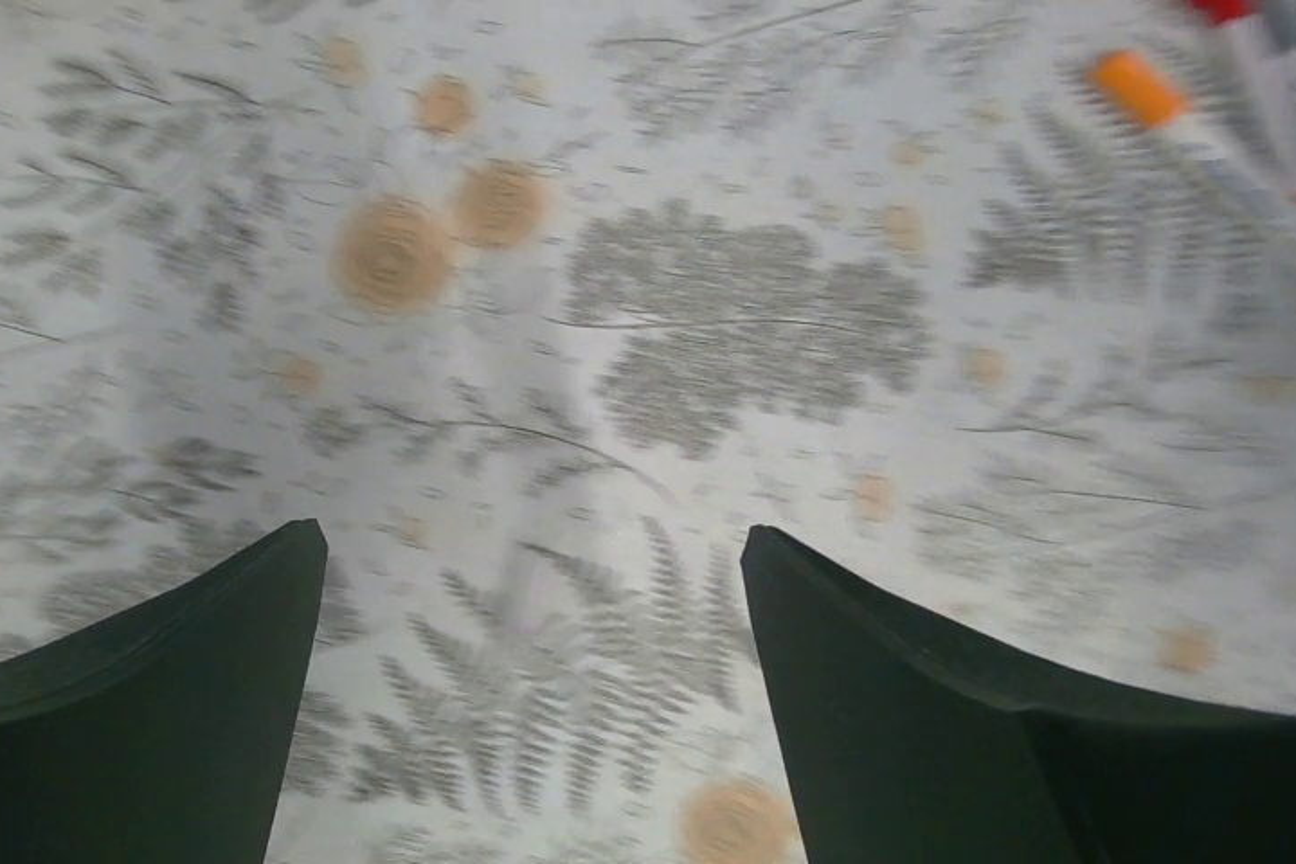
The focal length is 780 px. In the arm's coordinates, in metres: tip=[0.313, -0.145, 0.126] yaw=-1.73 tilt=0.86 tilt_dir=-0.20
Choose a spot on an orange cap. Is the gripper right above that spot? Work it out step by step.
Orange cap: pixel (1120, 76)
Going straight down, the gripper lands at: (524, 487)
Error right in the picture ≈ 0.209 m
Error up in the picture ≈ 0.145 m
Picture right, in the arm's axes = (cos(yaw), sin(yaw)) = (cos(-1.73), sin(-1.73)) = (-0.159, -0.987)
Picture up, in the arm's axes = (-sin(yaw), cos(yaw)) = (0.987, -0.159)
Move = error right × picture right + error up × picture up = 0.209 × (-0.159, -0.987) + 0.145 × (0.987, -0.159) = (0.110, -0.229) m
Goal = tip + move = (0.313, -0.145) + (0.110, -0.229) = (0.423, -0.374) m
Length of the move = √(0.110² + (-0.229)²) = 0.254 m
Lined up (within 0.02 m)? 0.254 ≥ 0.02, so no
